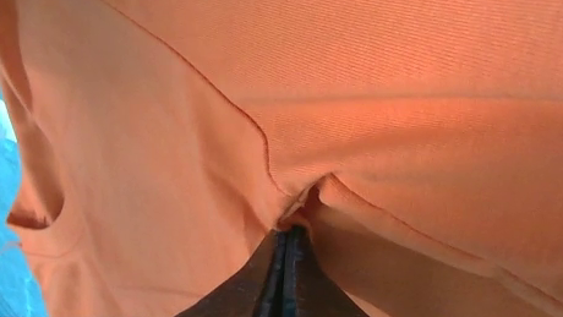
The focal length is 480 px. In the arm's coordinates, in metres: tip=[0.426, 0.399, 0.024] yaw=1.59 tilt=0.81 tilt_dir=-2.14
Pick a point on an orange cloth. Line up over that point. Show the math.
Orange cloth: pixel (433, 77)
Where the gripper would land: (288, 239)
Gap right in the image ≈ 0.046 m
Gap up in the image ≈ 0.059 m
Image right, in the arm's axes = (cos(yaw), sin(yaw)) = (cos(1.59), sin(1.59)) = (-0.019, 1.000)
Image up, in the arm's axes = (-sin(yaw), cos(yaw)) = (-1.000, -0.019)
Move = gap right × image right + gap up × image up = 0.046 × (-0.019, 1.000) + 0.059 × (-1.000, -0.019) = (-0.060, 0.045) m
Goal = tip + move = (0.426, 0.399) + (-0.060, 0.045) = (0.366, 0.444) m
Distance to move = √((-0.060)² + 0.045²) = 0.075 m
Lined up before the move (within 0.02 m)? 0.075 ≥ 0.02, so no
